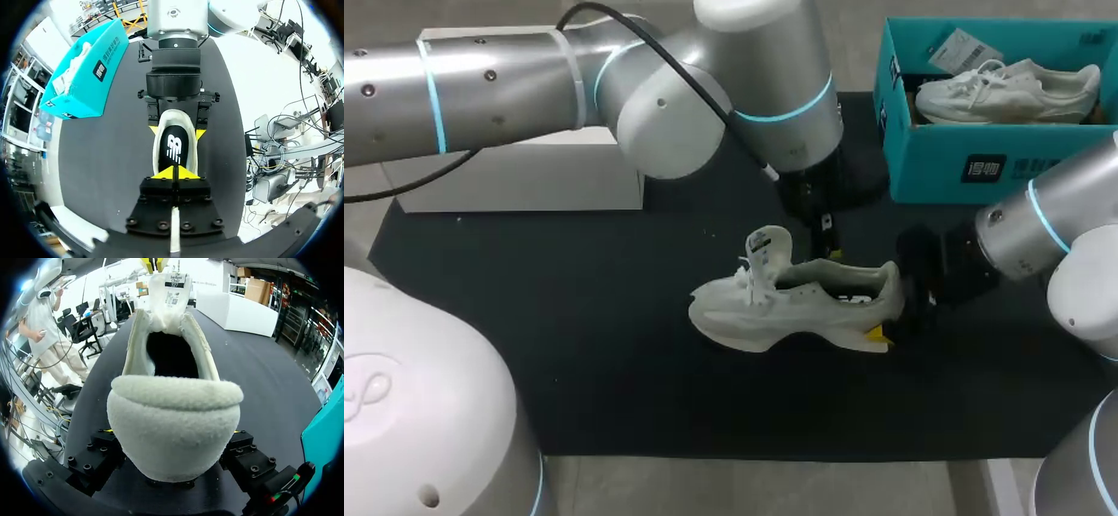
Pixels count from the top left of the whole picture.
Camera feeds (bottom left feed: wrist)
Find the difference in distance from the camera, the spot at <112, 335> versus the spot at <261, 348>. Close to 48.2 inches.
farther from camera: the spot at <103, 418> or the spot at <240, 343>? I think the spot at <240, 343>.
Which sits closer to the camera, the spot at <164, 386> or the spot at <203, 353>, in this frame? Pretty sure it's the spot at <164, 386>.
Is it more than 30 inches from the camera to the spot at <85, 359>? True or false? True.
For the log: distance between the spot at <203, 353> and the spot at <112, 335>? Estimated: 73.6 inches.
